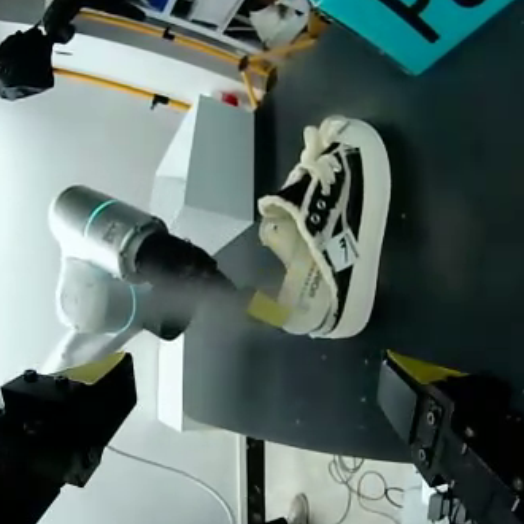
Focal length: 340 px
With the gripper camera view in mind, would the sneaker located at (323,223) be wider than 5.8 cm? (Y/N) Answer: Y
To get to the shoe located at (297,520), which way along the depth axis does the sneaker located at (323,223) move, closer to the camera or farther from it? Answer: Farther
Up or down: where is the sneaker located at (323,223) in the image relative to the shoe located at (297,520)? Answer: Up
